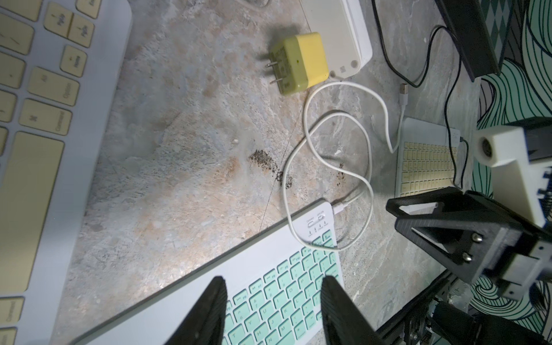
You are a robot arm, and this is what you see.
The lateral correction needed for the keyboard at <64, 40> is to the left.
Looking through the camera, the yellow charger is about 7 inches away.
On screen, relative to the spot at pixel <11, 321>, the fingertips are higher.
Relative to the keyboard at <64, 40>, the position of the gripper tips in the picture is lower.
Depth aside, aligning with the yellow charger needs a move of 1 inch to the right and 4 inches up.
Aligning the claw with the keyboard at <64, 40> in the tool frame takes 5 inches left and 4 inches up.
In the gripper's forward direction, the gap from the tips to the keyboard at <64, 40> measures 3 inches.
